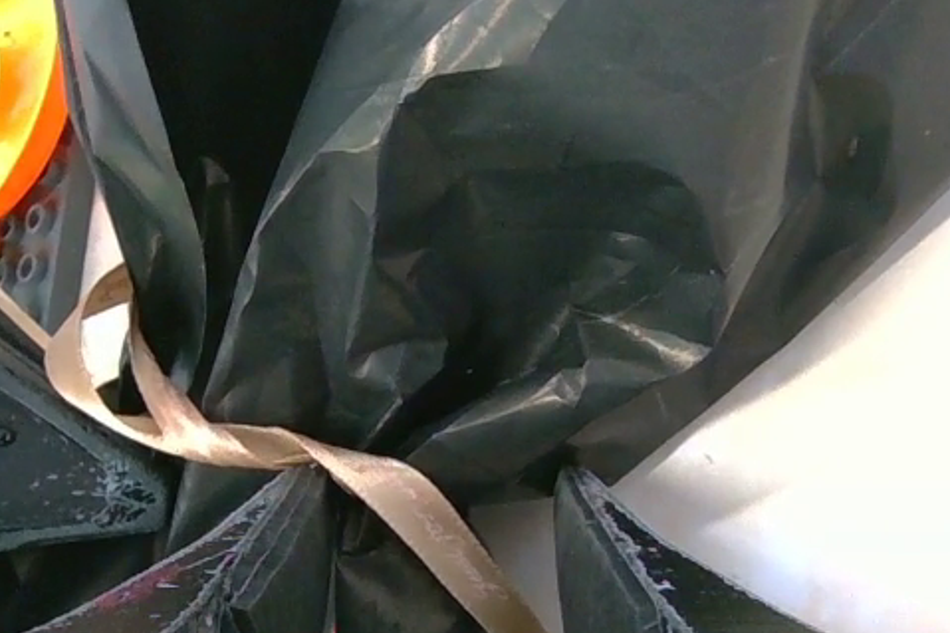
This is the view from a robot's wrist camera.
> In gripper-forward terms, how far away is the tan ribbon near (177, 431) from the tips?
0.007 m.
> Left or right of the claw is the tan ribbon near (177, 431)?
Left.
